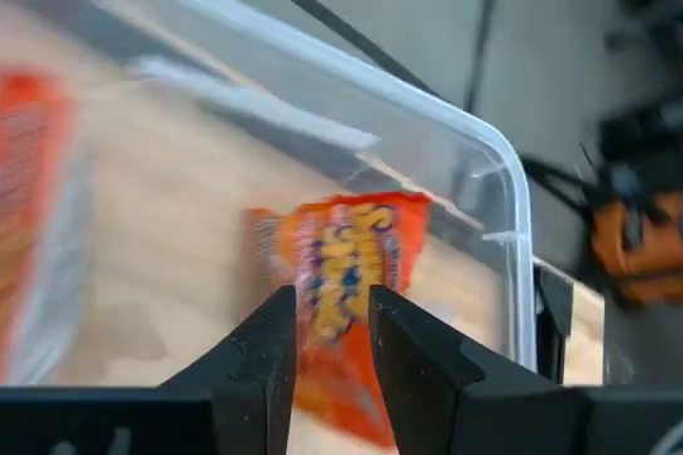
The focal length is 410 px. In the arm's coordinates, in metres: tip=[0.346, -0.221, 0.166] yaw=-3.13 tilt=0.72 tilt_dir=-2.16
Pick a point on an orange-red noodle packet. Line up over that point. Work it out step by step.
Orange-red noodle packet: pixel (345, 271)
Where the gripper would land: (190, 309)
Error right in the image ≈ 0.072 m
Error up in the image ≈ 0.022 m
Image right, in the arm's axes = (cos(yaw), sin(yaw)) = (cos(-3.13), sin(-3.13)) = (-1.000, -0.012)
Image up, in the arm's axes = (-sin(yaw), cos(yaw)) = (0.012, -1.000)
Move = error right × image right + error up × image up = 0.072 × (-1.000, -0.012) + 0.022 × (0.012, -1.000) = (-0.072, -0.023) m
Goal = tip + move = (0.346, -0.221) + (-0.072, -0.023) = (0.274, -0.244) m
Length of the move = √((-0.072)² + (-0.023)²) = 0.076 m
Lined up before moving (within 0.02 m)? 0.076 ≥ 0.02, so no
